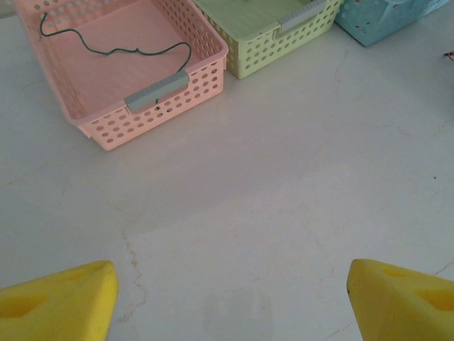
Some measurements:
Considering only the image's vertical axis, the way the green basket at (264, 42) lies from the pink basket at (108, 95) is up.
To bring the grey handle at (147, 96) to the horizontal middle of the image, push it to the right.
Horizontal move in the image needed to bring the grey handle to the green basket at (264, 42): right.
For the green basket at (264, 42) to get to the pink basket at (108, 95), it must be dragged across the image to the left.
Toward the green basket at (264, 42), the grey handle must move in the image in this vertical direction: up.
